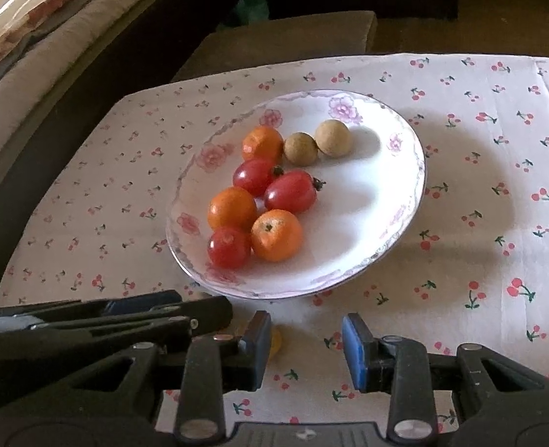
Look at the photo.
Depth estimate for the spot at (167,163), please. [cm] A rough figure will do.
~36 cm
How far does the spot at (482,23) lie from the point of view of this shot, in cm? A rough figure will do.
~77 cm
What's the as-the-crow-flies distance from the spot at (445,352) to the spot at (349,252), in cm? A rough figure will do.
~8 cm
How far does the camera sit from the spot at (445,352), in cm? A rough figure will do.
~18 cm
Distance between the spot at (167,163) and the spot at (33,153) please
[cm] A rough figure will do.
~22 cm
